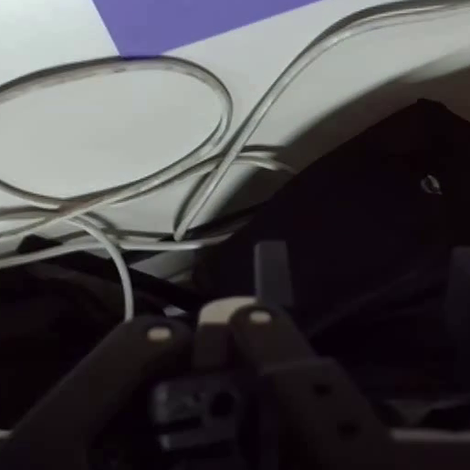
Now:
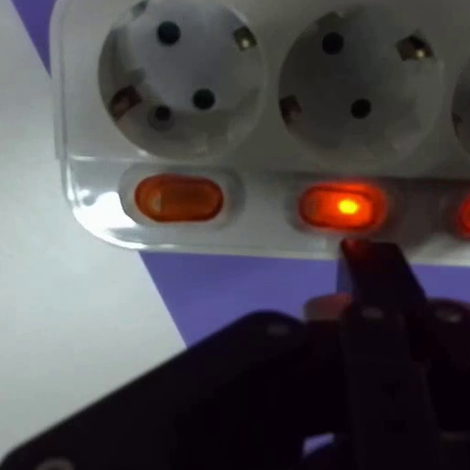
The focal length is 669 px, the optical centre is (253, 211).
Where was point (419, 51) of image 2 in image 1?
out of view
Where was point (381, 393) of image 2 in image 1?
on the gripper
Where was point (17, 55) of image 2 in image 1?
out of view
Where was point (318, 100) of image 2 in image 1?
out of view
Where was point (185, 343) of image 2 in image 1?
out of view
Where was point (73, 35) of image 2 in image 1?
out of view
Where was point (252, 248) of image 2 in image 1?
out of view
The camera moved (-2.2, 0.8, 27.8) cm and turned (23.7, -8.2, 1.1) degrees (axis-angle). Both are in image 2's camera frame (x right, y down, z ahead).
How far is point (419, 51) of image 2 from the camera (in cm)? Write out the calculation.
In image 1: out of view, so can't triangulate
Depth by eye ≈ 16.2 cm
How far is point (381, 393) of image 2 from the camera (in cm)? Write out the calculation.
In image 1: it moves with the camera, so can't triangulate
Depth by eye ≈ 9.6 cm
